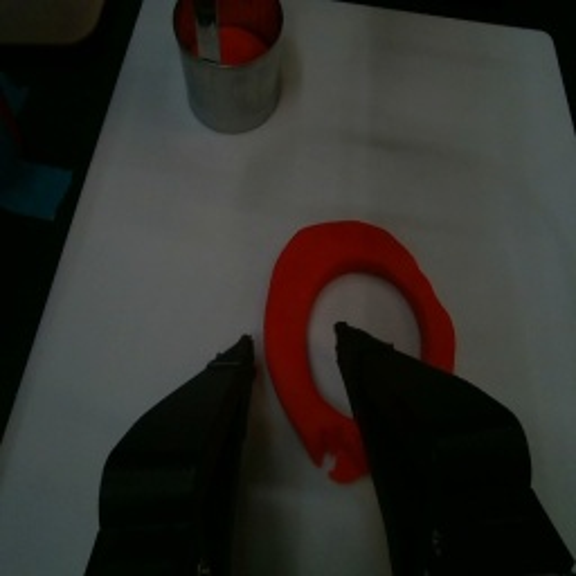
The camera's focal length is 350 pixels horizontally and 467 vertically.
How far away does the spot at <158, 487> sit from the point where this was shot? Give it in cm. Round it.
7 cm
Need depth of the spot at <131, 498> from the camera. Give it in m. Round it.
0.07 m
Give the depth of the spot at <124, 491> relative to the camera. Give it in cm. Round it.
7 cm
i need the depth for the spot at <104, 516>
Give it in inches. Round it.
3 in
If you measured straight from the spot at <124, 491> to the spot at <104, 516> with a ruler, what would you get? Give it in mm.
5 mm
